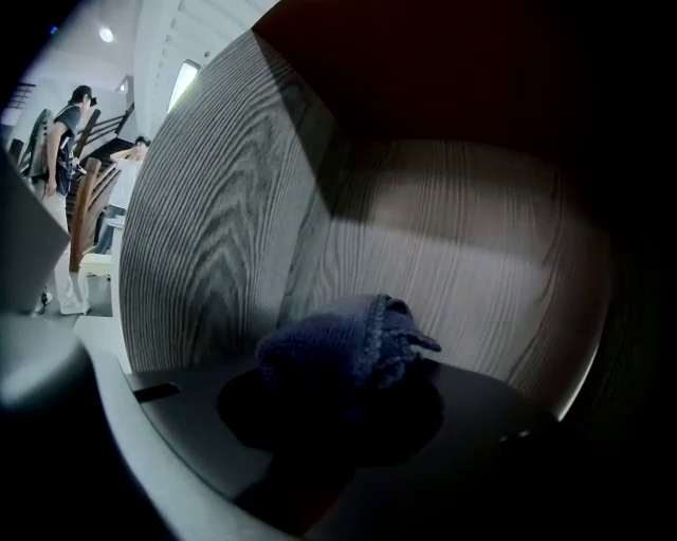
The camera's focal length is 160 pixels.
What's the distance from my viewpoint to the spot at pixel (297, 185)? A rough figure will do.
~11 centimetres
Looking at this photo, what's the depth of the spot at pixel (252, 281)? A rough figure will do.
~9 centimetres
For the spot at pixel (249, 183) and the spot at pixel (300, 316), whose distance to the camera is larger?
the spot at pixel (300, 316)
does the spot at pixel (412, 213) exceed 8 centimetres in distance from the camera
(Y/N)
Y
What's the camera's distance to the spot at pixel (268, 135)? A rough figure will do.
~8 centimetres
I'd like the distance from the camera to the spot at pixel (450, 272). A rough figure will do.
~10 centimetres
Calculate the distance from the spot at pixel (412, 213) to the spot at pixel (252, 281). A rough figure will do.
~12 centimetres
